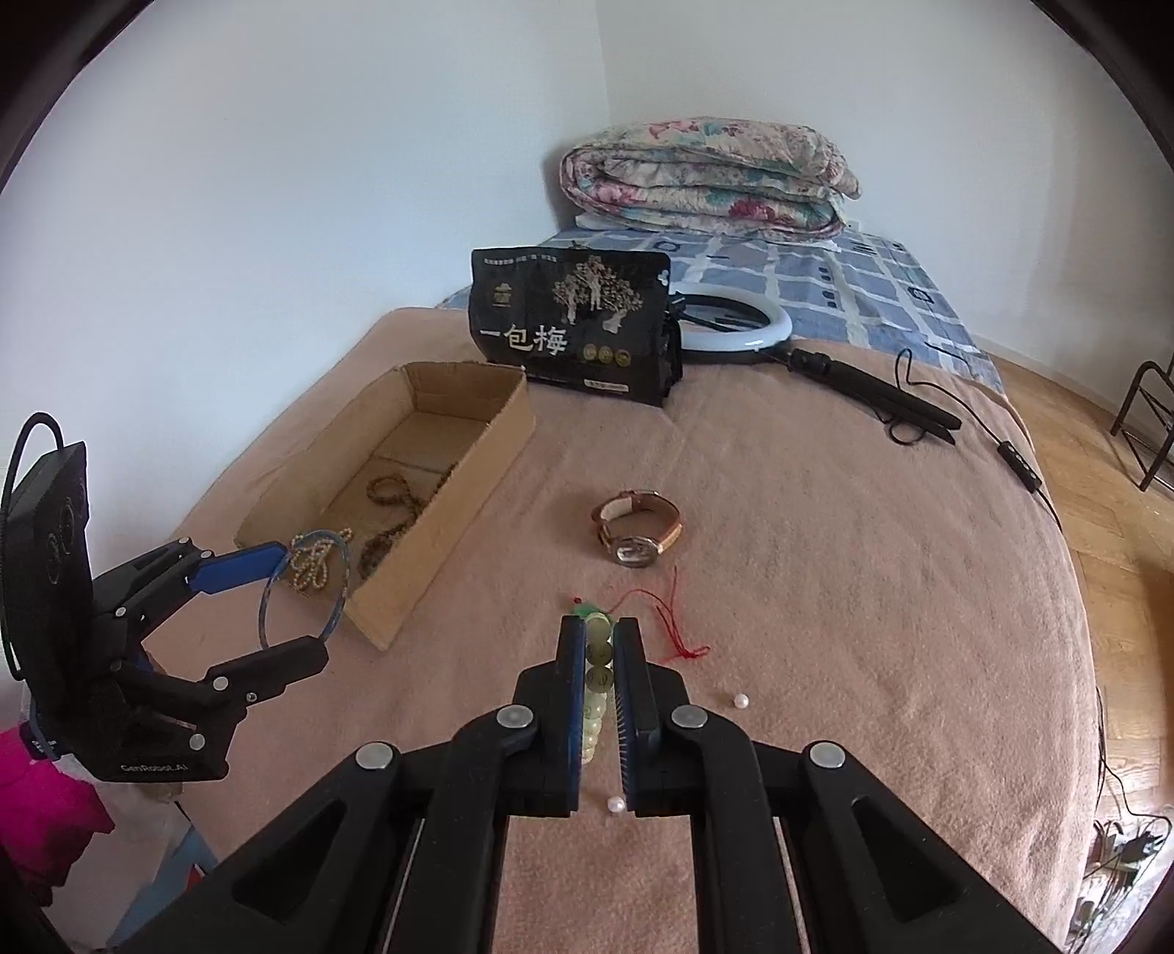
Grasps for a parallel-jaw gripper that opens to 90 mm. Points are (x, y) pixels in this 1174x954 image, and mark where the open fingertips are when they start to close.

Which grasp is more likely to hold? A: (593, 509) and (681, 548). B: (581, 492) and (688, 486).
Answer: A

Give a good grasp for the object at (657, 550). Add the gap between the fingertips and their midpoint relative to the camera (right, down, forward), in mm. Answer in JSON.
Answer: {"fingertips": [[578, 531], [694, 525]], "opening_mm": 85, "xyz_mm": [34, 13, 328]}

